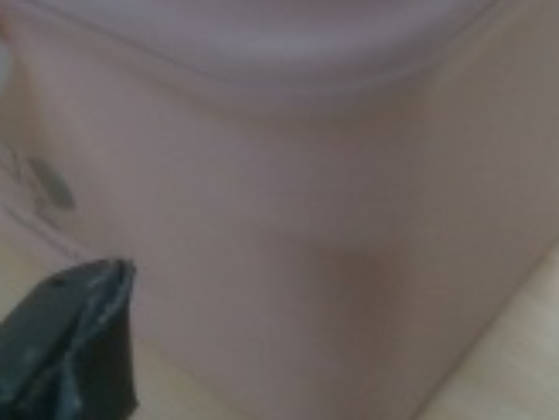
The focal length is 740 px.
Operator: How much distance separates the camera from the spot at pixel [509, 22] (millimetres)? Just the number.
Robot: 141
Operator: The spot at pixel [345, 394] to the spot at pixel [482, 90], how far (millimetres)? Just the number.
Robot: 79
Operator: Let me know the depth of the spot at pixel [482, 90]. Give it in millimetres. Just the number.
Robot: 146
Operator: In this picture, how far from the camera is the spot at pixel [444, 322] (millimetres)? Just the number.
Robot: 190
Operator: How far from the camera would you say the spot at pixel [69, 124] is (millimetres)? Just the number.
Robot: 172
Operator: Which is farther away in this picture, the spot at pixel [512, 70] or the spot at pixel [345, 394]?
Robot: spot at pixel [345, 394]
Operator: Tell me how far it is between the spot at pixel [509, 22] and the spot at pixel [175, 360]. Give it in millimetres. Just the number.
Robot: 139
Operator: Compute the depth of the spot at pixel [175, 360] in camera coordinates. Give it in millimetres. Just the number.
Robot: 225
